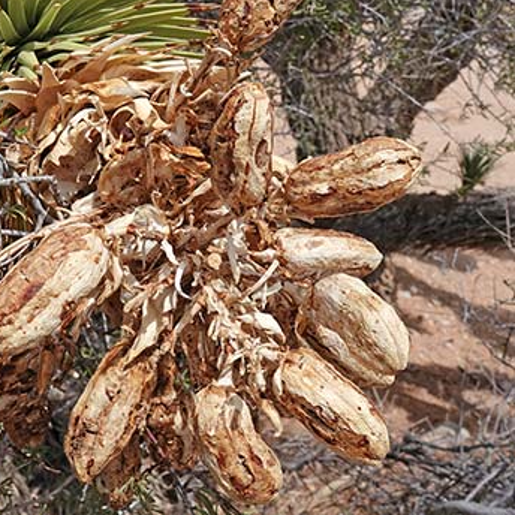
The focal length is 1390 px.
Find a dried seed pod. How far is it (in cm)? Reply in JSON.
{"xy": [108, 412], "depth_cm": 74.4}
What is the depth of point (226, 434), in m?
0.72
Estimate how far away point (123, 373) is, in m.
0.76
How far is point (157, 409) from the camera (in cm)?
79.4
